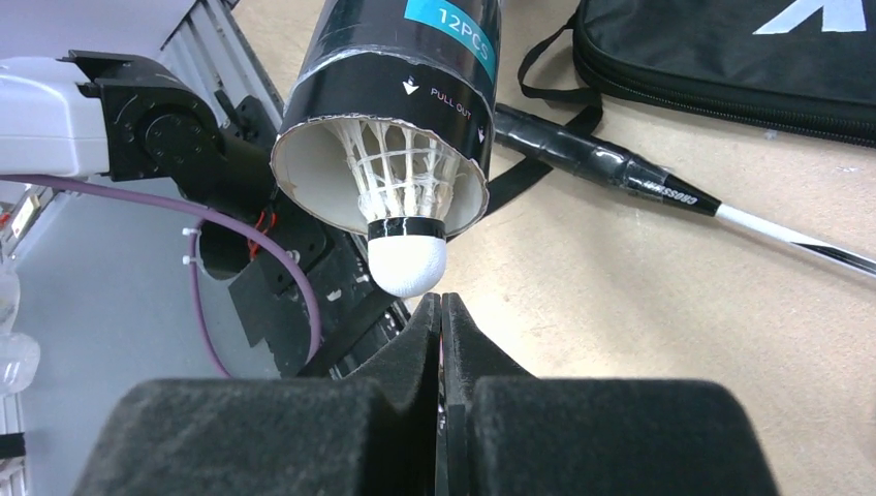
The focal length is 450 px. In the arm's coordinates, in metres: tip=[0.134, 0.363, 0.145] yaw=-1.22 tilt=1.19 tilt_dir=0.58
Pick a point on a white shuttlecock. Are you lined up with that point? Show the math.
White shuttlecock: pixel (403, 164)
Where the gripper would land, going straight down: (557, 327)
Error right in the image ~ 0.004 m
Error up in the image ~ 0.036 m
Image right, in the arm's axes = (cos(yaw), sin(yaw)) = (cos(-1.22), sin(-1.22)) = (0.344, -0.939)
Image up, in the arm's axes = (-sin(yaw), cos(yaw)) = (0.939, 0.344)
Move = error right * image right + error up * image up = 0.004 * (0.344, -0.939) + 0.036 * (0.939, 0.344) = (0.035, 0.009) m
New position = tip + move = (0.134, 0.363) + (0.035, 0.009) = (0.169, 0.372) m
Distance to move = sqrt(0.035**2 + 0.009**2) = 0.036 m
Lined up (within 0.02 m)? 0.036 >= 0.02, so no
